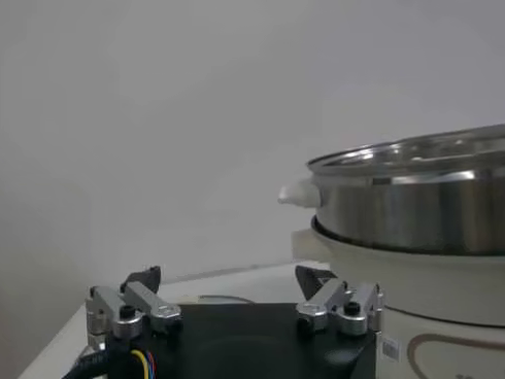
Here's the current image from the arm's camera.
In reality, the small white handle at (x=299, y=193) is 42 millimeters wide.
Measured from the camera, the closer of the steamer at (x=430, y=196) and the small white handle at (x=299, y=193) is the steamer.
